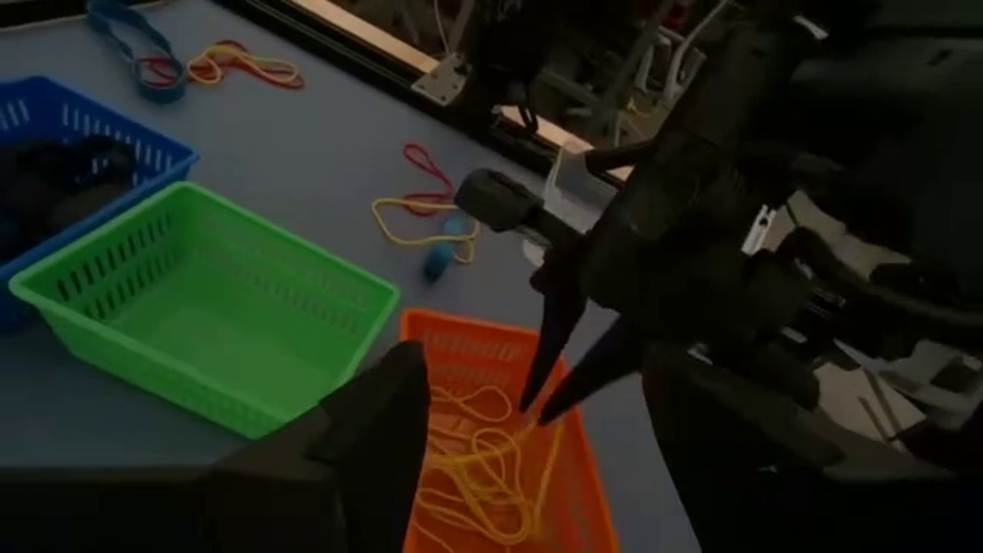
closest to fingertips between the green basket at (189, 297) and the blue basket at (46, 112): The green basket
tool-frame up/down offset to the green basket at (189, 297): 6.0 centimeters down
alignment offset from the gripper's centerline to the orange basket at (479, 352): 2.1 centimeters left, 10.1 centimeters down
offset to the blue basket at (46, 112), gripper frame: 30.3 centimeters left, 4.9 centimeters up, 24.1 centimeters forward
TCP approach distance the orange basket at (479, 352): 19.6 centimeters
